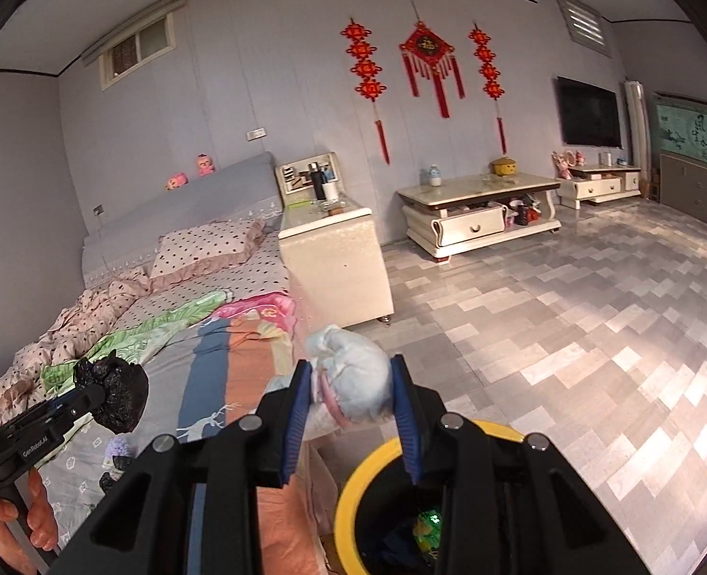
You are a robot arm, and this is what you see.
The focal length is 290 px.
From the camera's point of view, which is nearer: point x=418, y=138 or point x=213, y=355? point x=213, y=355
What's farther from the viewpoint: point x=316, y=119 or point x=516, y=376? point x=316, y=119
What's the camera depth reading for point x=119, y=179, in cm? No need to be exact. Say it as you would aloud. one hundred ninety centimetres
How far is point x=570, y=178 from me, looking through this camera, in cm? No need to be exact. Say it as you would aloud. two hundred forty-nine centimetres
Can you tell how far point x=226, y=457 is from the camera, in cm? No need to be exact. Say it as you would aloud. six centimetres
